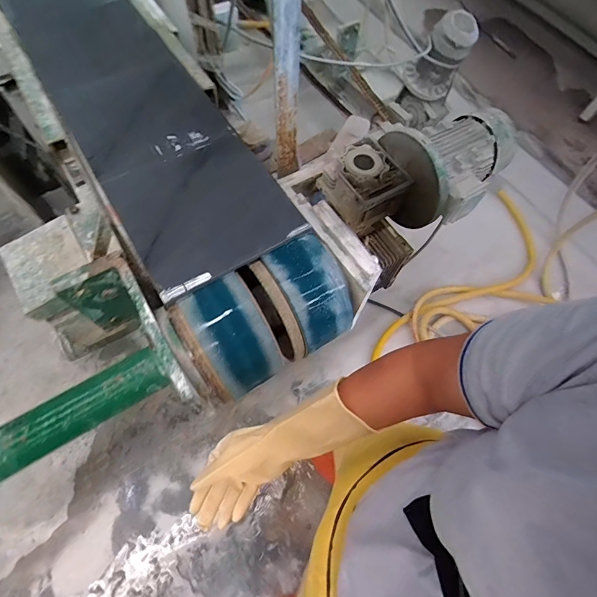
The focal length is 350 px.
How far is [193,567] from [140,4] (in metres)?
1.63

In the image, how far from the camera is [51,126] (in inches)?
29.75

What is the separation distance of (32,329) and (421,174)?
1413mm

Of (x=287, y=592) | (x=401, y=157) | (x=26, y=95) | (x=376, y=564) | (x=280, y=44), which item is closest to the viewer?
(x=376, y=564)

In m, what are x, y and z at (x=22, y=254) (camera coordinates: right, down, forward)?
(-0.831, -0.134, 1.054)

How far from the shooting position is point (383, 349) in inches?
54.41

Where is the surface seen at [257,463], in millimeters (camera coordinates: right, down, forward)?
(-51, 203, 432)

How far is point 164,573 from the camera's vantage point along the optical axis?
3.404 ft

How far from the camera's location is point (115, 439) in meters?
1.19

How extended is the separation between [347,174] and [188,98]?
1.404 feet

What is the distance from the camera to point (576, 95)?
6.254 ft

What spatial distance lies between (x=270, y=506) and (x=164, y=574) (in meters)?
0.35

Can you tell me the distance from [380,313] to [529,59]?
1.81 m

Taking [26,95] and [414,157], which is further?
[26,95]

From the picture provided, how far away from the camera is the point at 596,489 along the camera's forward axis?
166mm

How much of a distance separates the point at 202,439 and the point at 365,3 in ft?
8.62

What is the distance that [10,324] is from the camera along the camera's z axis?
1.31 meters

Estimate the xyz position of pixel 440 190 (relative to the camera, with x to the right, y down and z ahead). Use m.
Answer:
(0.259, -0.198, 0.639)

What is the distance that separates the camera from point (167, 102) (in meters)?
0.80

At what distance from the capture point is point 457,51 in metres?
1.22

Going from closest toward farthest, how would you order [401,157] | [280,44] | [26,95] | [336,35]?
1. [280,44]
2. [401,157]
3. [26,95]
4. [336,35]

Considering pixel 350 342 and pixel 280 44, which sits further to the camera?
pixel 350 342
